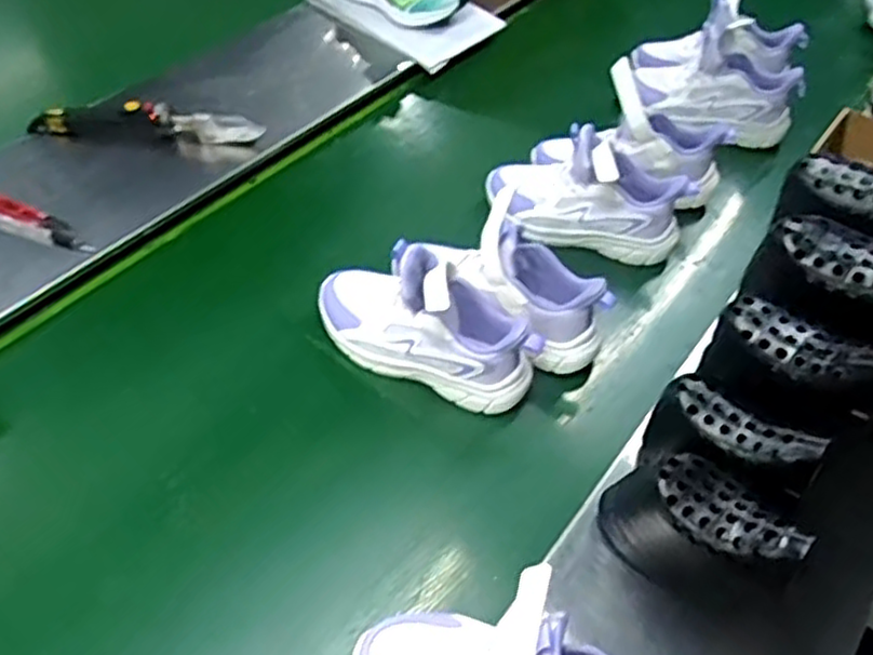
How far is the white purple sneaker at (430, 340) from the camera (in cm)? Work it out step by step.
Opposite edges: (333, 272), (525, 395)
Actual span parallel to the image plane: about 22.8 cm
Apparent span = sqrt((525 - 333)^2 + (395 - 272)^2) = 228 px
Focal length: about 760 px
Depth = focal length * actual span / apparent span = 760 * 22.8 / 228 = 76.0 cm
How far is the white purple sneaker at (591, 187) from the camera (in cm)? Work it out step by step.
Opposite edges: (496, 167), (664, 261)
Actual span parallel to the image plane: about 23.0 cm
Apparent span = sqrt((664 - 496)^2 + (261 - 167)^2) = 193 px
Depth = focal length * actual span / apparent span = 760 * 23.0 / 193 = 90.6 cm
